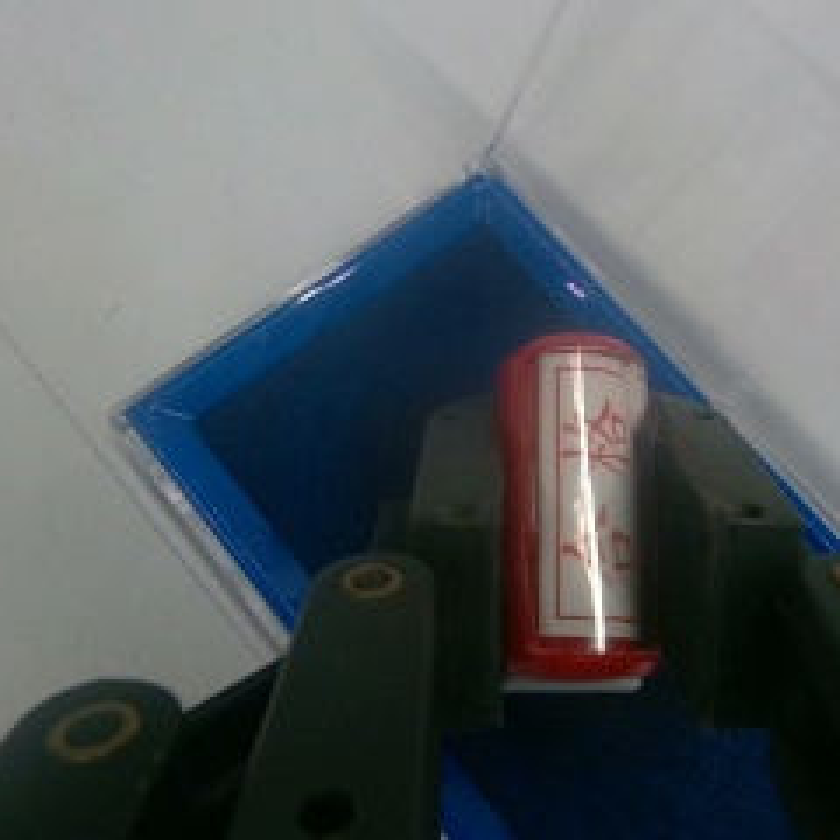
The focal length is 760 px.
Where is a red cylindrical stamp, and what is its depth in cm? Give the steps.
Pixel: (572, 383)
Opposite edges: (568, 334), (582, 680)
Apparent size = √((582 - 568)² + (680 - 334)²) = 346 px
Physical size ≈ 4.0 cm
Depth = focal length · physical size / apparent size = 760 · 4.0 / 346 = 8.8 cm
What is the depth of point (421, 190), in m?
0.17
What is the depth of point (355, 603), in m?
0.07
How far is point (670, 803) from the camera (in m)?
0.12
